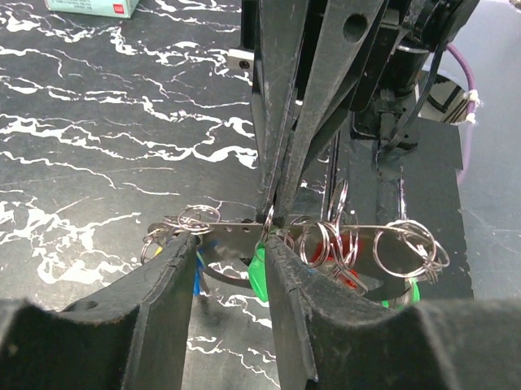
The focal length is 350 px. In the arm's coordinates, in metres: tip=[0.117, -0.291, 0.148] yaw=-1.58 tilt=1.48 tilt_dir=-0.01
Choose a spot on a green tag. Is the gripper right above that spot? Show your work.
Green tag: at (256, 268)
Going straight down, the gripper lands at: (221, 324)
Offset right in the image ≈ 0.015 m
Offset up in the image ≈ -0.002 m
Image right, in the arm's axes = (cos(yaw), sin(yaw)) = (cos(-1.58), sin(-1.58)) = (-0.009, -1.000)
Image up, in the arm's axes = (-sin(yaw), cos(yaw)) = (1.000, -0.009)
Move = offset right * image right + offset up * image up = 0.015 * (-0.009, -1.000) + (-0.002) * (1.000, -0.009) = (-0.002, -0.015) m
New position = tip + move = (0.117, -0.291) + (-0.002, -0.015) = (0.115, -0.306) m
Length of the move = sqrt((-0.002)^2 + (-0.015)^2) = 0.015 m
Lined up (within 0.02 m)? 0.015 < 0.02, so yes
